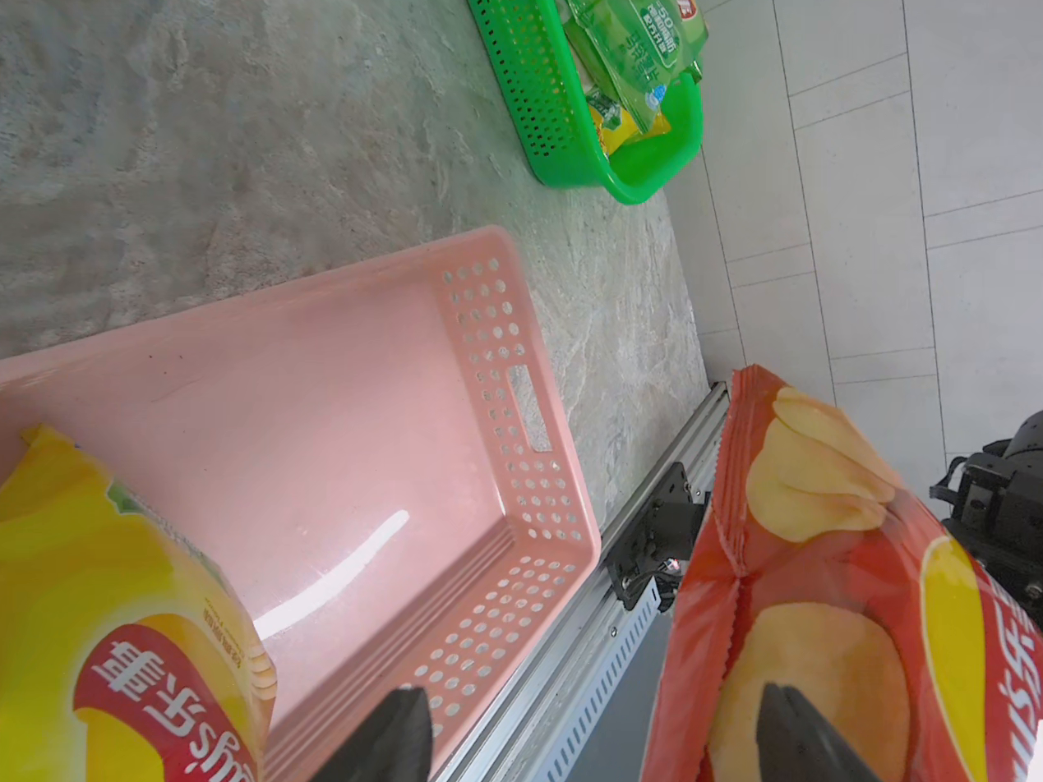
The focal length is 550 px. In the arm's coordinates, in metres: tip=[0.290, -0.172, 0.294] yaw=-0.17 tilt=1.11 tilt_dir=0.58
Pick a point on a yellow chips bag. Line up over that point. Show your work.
Yellow chips bag: pixel (44, 645)
Spot straight below the gripper: (185, 605)
Gap right in the picture ≈ -0.040 m
Gap up in the picture ≈ -0.002 m
Picture right, in the arm's axes = (cos(yaw), sin(yaw)) = (cos(-0.17), sin(-0.17)) = (0.986, -0.169)
Picture up, in the arm's axes = (-sin(yaw), cos(yaw)) = (0.169, 0.986)
Move = gap right · picture right + gap up · picture up = -0.040 · (0.986, -0.169) + (-0.002) · (0.169, 0.986) = (-0.040, 0.005) m
Target = tip + move = (0.290, -0.172) + (-0.040, 0.005) = (0.250, -0.167) m
Distance to move = √((-0.040)² + 0.005²) = 0.040 m
Lined up before the move (within 0.02 m)? 0.040 ≥ 0.02, so no
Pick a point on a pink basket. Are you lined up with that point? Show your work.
Pink basket: pixel (343, 353)
Spot straight below the gripper: (185, 605)
Gap right in the picture ≈ 0.108 m
Gap up in the picture ≈ 0.121 m
Picture right, in the arm's axes = (cos(yaw), sin(yaw)) = (cos(-0.17), sin(-0.17)) = (0.986, -0.169)
Picture up, in the arm's axes = (-sin(yaw), cos(yaw)) = (0.169, 0.986)
Move = gap right · picture right + gap up · picture up = 0.108 · (0.986, -0.169) + 0.121 · (0.169, 0.986) = (0.127, 0.101) m
Target = tip + move = (0.290, -0.172) + (0.127, 0.101) = (0.417, -0.071) m
Distance to move = √(0.127² + 0.101²) = 0.162 m
Lined up (within 0.02 m)? 0.162 ≥ 0.02, so no
